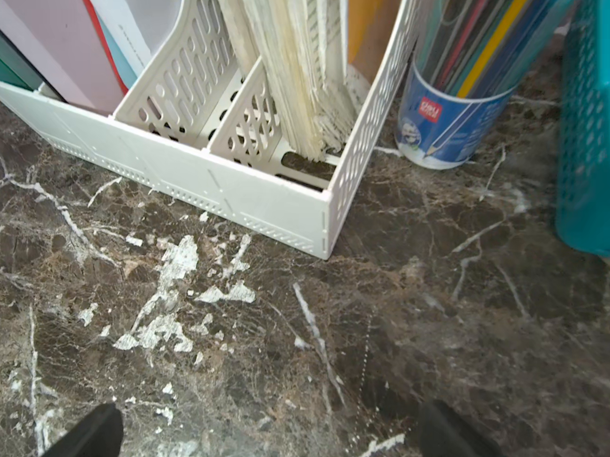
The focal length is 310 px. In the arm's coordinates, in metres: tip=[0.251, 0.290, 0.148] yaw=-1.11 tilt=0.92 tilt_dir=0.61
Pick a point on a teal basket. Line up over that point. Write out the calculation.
Teal basket: at (605, 148)
Spot straight below the gripper: (305, 411)
Gap right in the picture ~ 0.151 m
Gap up in the picture ~ 0.105 m
Picture right, in the arm's axes = (cos(yaw), sin(yaw)) = (cos(-1.11), sin(-1.11)) = (0.445, -0.896)
Picture up, in the arm's axes = (-sin(yaw), cos(yaw)) = (0.896, 0.445)
Move = gap right * picture right + gap up * picture up = 0.151 * (0.445, -0.896) + 0.105 * (0.896, 0.445) = (0.161, -0.089) m
New position = tip + move = (0.251, 0.290) + (0.161, -0.089) = (0.412, 0.201) m
Distance to move = sqrt(0.161**2 + (-0.089)**2) = 0.184 m
Already lined up (within 0.02 m)? 0.184 >= 0.02, so no
